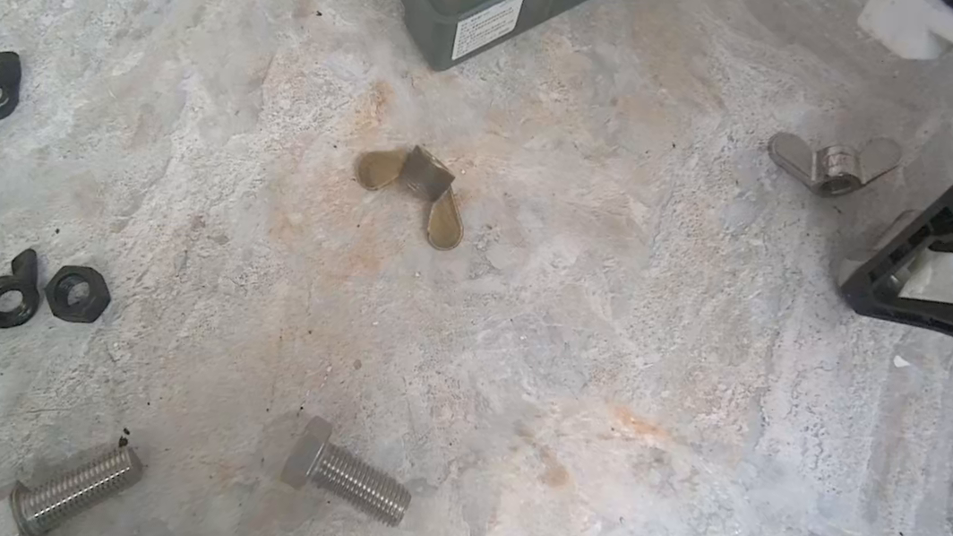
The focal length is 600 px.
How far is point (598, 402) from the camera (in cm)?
26.1
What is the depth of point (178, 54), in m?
0.29
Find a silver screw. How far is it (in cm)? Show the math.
Position in the image: (322, 461)
Edge pixels: (296, 446), (406, 505)
Size in the image = √((406 − 296)² + (505 − 446)²) = 125 px
True size ≈ 4.9 cm
Distance = focal length × true size ÷ size in the image = 600 × 4.9 ÷ 125 = 23.5 cm
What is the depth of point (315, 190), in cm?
27.6
